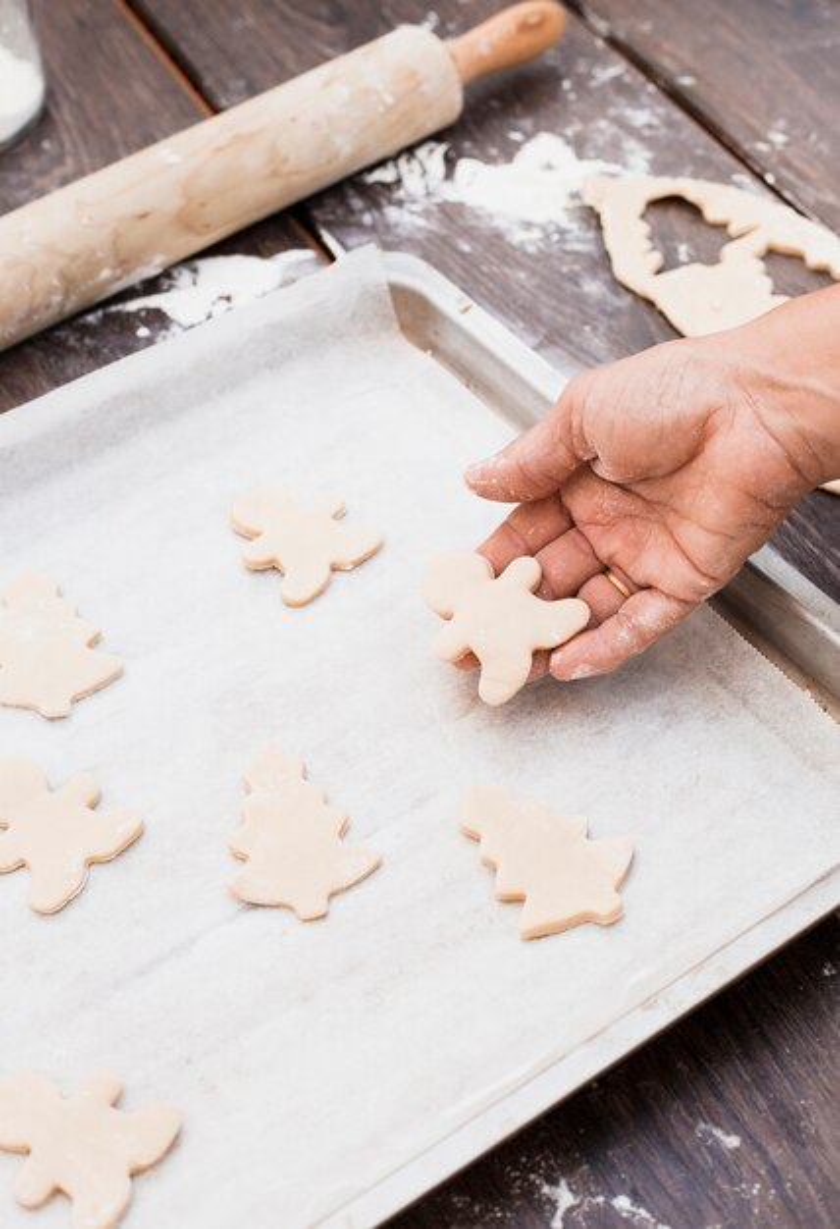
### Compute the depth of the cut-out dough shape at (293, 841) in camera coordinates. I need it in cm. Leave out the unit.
82.3

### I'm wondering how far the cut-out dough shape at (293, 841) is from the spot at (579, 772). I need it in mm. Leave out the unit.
116

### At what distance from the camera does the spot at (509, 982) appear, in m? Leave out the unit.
0.783

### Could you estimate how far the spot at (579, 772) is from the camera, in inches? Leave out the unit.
33.0

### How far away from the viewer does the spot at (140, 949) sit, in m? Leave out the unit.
0.804

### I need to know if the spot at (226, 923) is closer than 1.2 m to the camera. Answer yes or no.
yes

